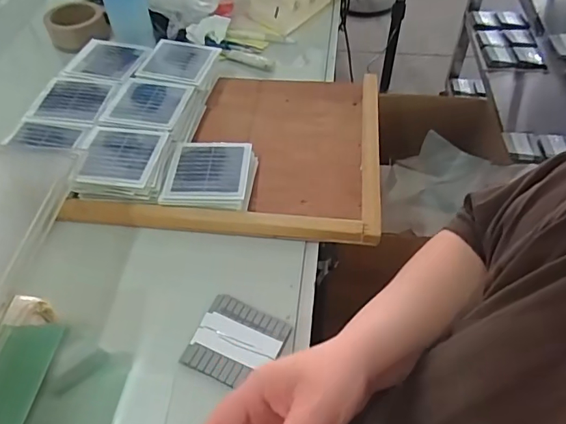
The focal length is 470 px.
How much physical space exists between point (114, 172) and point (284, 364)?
328 mm

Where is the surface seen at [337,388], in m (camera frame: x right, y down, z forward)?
(0.034, 0.109, 0.292)

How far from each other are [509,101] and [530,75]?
11.2 cm

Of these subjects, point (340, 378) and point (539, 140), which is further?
point (539, 140)

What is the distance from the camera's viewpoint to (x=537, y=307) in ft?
0.852

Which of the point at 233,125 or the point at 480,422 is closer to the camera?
the point at 480,422

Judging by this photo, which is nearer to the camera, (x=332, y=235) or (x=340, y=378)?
(x=340, y=378)

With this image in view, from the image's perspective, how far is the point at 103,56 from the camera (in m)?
0.714

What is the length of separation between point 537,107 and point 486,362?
4.593ft

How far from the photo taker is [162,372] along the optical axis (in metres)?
0.440

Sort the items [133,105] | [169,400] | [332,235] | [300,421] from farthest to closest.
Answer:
[133,105] > [332,235] > [169,400] > [300,421]

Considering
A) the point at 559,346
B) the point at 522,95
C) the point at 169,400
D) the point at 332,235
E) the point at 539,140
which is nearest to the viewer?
the point at 559,346

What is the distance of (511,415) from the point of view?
25.2 centimetres

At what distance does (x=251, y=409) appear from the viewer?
0.984ft

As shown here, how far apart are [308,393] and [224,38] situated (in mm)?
688

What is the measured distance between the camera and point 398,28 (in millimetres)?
1575

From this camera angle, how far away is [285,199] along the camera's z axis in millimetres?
563

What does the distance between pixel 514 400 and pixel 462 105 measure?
97.3cm

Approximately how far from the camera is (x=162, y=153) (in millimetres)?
575

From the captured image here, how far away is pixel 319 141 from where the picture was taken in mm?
633

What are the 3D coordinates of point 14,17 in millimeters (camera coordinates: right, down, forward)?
(-480, -348, 842)

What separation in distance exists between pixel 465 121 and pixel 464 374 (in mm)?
959

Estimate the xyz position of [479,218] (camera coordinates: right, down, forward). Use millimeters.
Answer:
(165, 5, 396)
